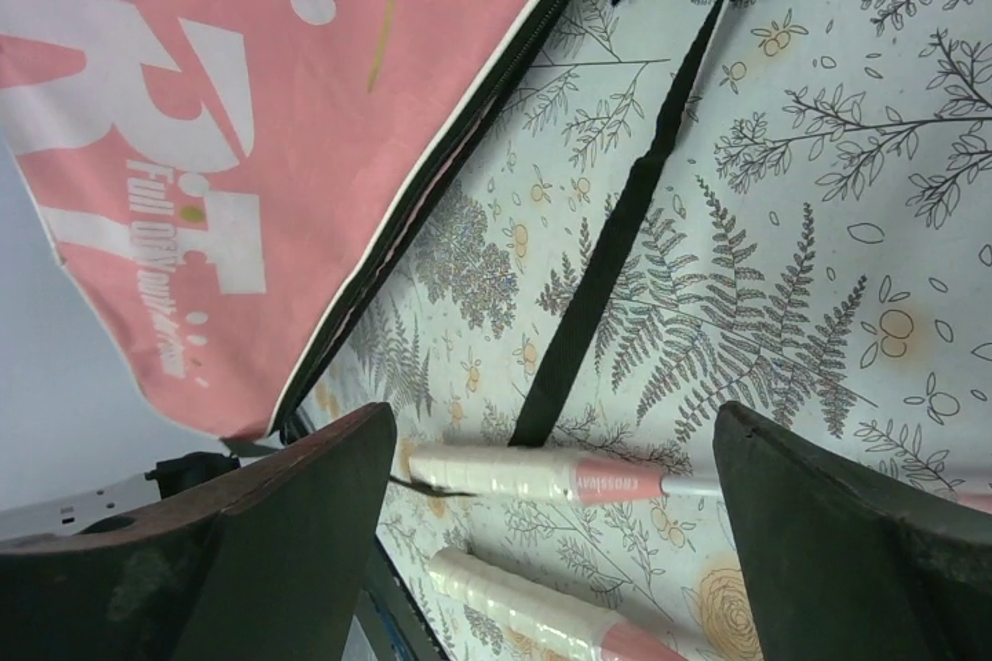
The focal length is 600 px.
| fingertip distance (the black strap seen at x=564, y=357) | 13.5cm |
